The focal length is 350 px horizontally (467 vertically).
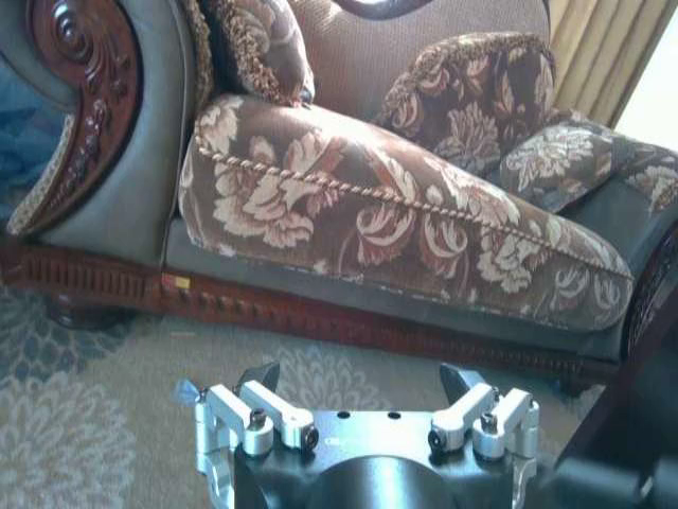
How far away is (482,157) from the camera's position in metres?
1.420

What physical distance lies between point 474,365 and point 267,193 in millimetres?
792

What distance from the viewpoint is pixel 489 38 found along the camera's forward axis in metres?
1.414

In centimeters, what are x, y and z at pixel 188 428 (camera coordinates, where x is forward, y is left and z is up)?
(69.2, 31.5, -25.8)

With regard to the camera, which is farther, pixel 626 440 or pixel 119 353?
pixel 119 353

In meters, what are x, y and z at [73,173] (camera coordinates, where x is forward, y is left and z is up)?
(0.619, 0.489, 0.115)

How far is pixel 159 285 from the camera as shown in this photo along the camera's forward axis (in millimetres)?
734

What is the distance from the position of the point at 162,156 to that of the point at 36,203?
23.6 centimetres

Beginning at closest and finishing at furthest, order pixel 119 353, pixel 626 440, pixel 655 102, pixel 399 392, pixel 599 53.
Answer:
1. pixel 626 440
2. pixel 119 353
3. pixel 399 392
4. pixel 655 102
5. pixel 599 53

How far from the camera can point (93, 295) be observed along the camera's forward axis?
69.4cm

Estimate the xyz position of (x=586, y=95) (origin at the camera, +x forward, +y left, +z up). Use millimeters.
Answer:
(2719, -1921, 965)

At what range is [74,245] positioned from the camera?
67.1 centimetres

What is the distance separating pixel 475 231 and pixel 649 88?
2534 mm

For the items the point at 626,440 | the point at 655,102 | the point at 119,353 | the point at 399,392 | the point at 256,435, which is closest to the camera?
the point at 256,435

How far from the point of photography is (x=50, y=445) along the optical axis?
582 mm

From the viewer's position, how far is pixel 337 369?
0.980 meters

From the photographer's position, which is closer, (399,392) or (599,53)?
(399,392)

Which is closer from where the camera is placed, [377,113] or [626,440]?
[626,440]

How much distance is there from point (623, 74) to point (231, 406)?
3.457m

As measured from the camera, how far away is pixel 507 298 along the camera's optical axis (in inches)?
35.19

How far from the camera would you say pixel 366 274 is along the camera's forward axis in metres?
0.761

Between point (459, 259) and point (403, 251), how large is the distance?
0.151m

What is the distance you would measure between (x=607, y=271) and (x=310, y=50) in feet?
3.762
